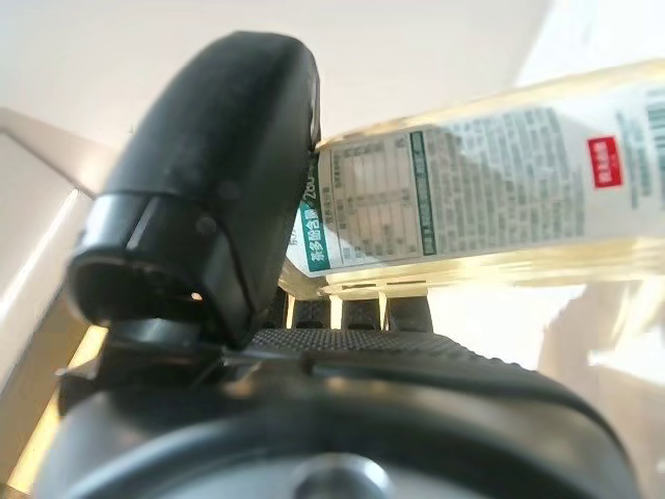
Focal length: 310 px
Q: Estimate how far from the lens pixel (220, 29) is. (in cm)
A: around 29.3 cm
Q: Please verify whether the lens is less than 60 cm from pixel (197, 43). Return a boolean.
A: true
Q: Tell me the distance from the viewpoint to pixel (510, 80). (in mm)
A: around 273 mm
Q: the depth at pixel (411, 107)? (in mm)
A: around 319 mm
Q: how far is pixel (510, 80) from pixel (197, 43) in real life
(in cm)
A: around 29.2 cm
